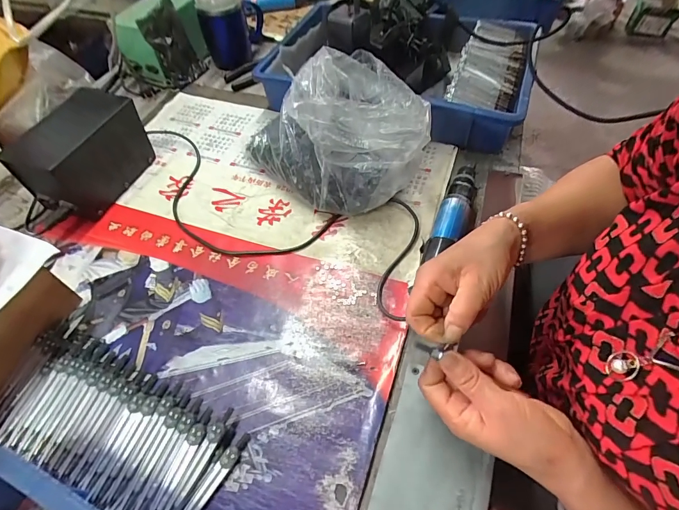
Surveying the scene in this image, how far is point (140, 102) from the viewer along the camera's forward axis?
0.689m

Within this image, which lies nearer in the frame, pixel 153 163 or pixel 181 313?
pixel 181 313

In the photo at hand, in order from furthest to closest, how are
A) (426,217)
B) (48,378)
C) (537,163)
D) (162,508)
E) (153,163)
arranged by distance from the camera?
(537,163)
(153,163)
(426,217)
(48,378)
(162,508)

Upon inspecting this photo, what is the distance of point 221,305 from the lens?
453mm

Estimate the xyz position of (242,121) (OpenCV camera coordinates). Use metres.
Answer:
(-0.168, -0.231, 0.651)

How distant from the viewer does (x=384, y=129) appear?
438mm

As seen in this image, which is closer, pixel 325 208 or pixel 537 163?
pixel 325 208

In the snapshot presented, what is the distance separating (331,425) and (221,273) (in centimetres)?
23.0

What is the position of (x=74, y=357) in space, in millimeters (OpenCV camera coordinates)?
(-286, 111, 405)

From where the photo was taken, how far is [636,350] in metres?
0.263

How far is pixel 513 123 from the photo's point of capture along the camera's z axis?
52.7cm

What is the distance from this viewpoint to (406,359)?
401 millimetres

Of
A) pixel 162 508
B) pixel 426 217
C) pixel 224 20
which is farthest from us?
pixel 224 20

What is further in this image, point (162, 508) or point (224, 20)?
point (224, 20)

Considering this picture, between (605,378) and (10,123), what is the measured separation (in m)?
0.874

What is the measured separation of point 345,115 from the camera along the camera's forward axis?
43.9cm

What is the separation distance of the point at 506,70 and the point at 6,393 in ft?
2.545

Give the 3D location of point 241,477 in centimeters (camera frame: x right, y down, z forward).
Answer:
(-9.0, 20.5, 34.7)

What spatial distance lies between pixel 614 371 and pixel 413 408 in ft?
0.557

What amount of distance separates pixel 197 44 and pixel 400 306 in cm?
63.2

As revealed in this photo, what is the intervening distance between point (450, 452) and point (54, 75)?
2.880 feet

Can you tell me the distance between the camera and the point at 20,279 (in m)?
0.358

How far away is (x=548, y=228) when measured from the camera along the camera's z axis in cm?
36.1
